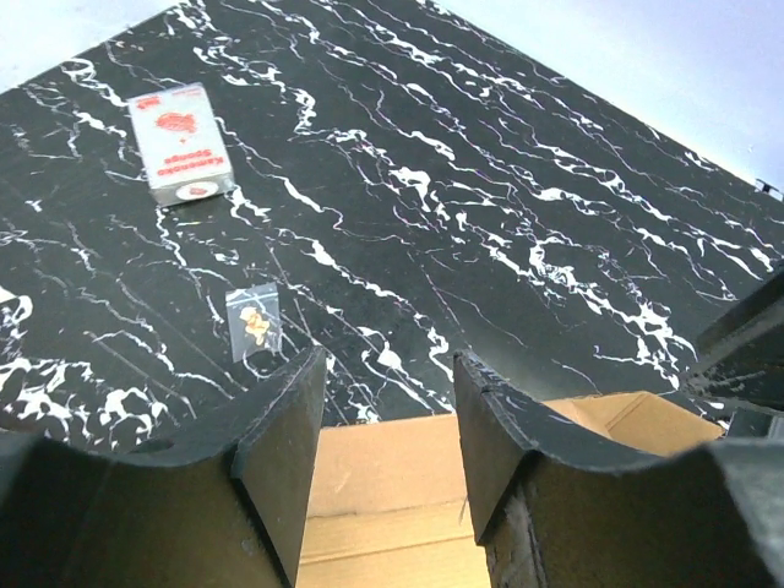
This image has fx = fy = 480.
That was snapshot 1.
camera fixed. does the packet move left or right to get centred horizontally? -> right
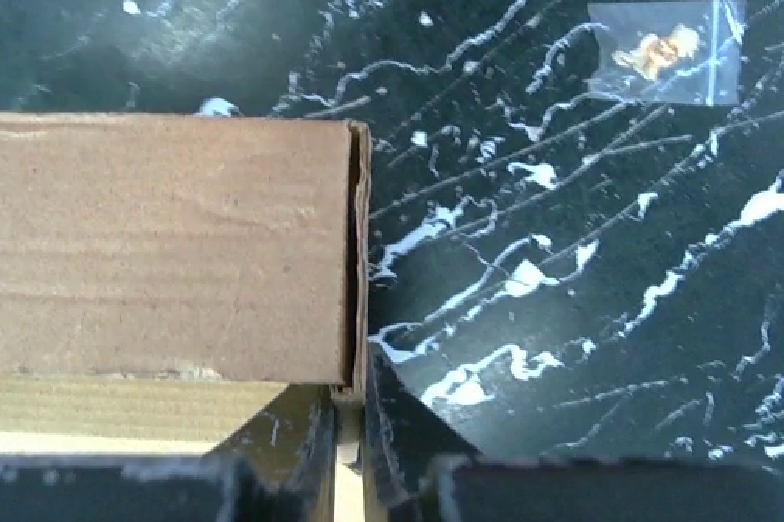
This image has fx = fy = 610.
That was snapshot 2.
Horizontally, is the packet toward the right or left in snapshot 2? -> right
